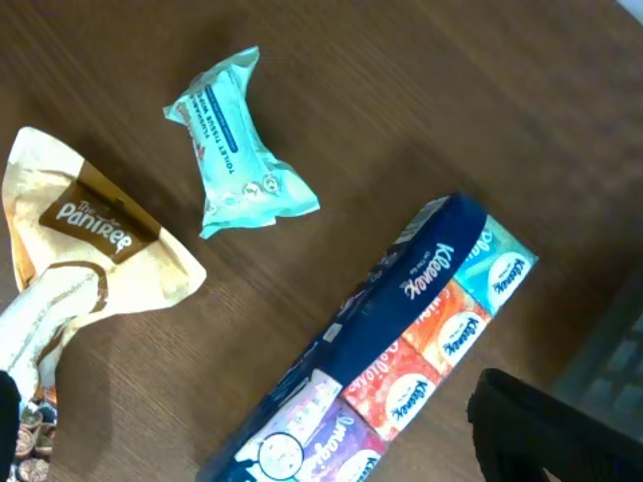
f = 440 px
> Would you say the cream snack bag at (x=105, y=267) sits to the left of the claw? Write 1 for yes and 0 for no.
1
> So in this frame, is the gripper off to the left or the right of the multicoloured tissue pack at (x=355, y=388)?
left
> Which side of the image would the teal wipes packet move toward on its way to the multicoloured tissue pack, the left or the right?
right
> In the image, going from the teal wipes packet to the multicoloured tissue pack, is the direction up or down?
down
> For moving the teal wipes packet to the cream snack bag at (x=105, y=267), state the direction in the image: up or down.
down
